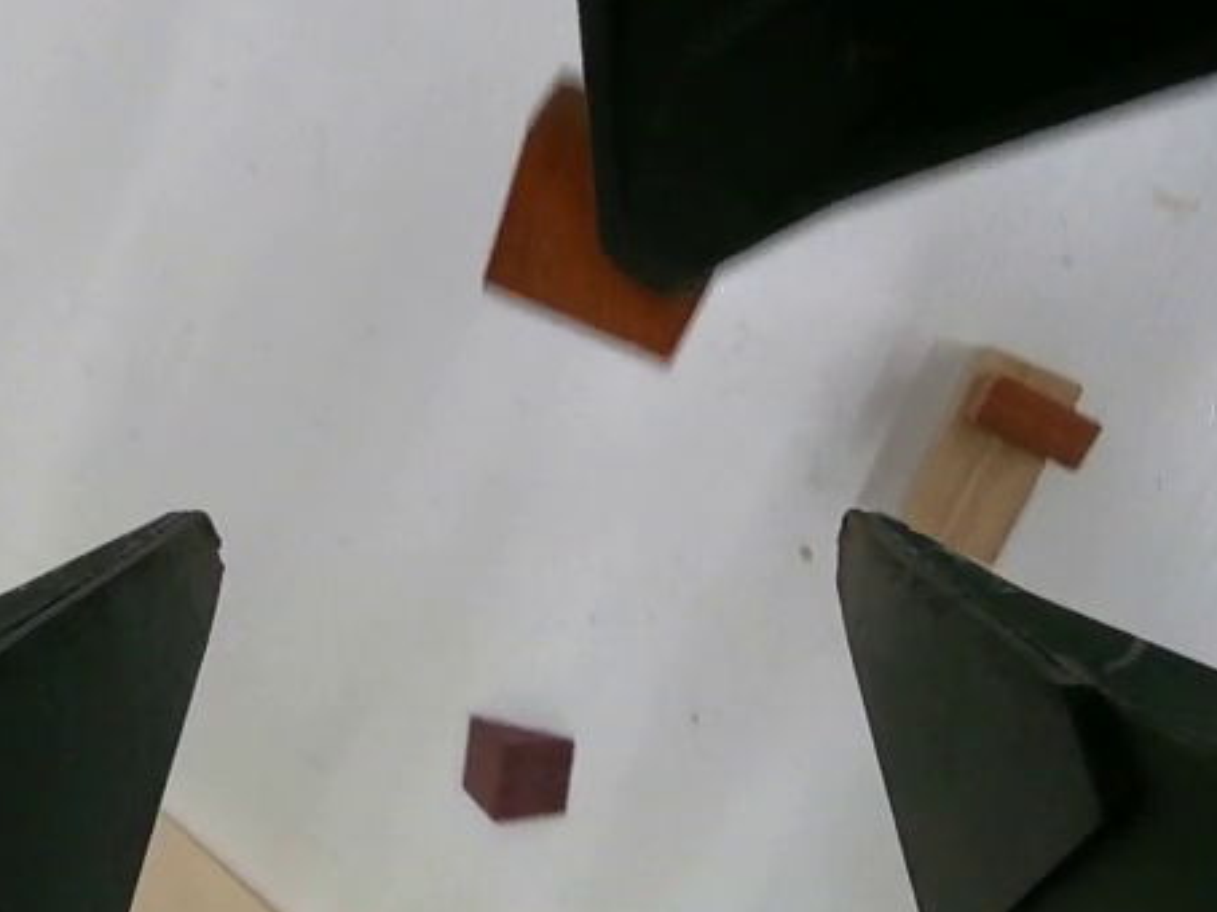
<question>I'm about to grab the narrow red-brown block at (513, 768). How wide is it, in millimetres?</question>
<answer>40 mm</answer>
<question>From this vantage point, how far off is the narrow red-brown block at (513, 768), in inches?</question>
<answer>15 in</answer>
